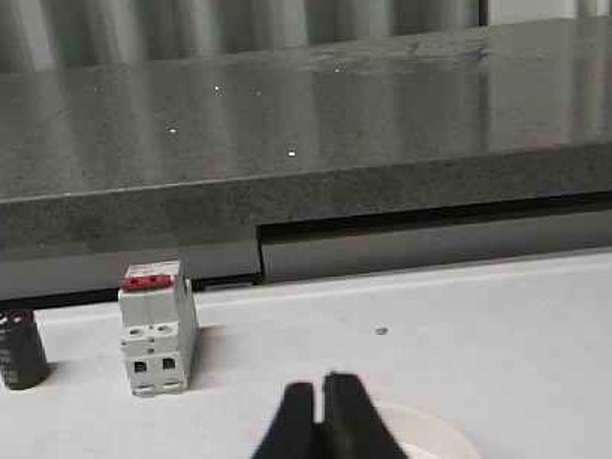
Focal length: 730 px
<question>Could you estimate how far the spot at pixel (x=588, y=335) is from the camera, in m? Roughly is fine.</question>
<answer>Around 0.49 metres.</answer>
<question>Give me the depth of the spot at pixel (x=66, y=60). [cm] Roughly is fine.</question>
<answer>Roughly 110 centimetres from the viewpoint.</answer>
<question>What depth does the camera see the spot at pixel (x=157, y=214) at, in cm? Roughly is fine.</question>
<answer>I'd say 56 centimetres.</answer>
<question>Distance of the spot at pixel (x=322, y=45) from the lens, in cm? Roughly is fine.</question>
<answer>It's about 110 centimetres away.</answer>
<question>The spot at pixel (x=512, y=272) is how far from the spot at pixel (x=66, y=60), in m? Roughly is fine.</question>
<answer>~0.78 metres</answer>
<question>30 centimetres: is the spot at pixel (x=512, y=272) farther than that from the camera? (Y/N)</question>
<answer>Y</answer>
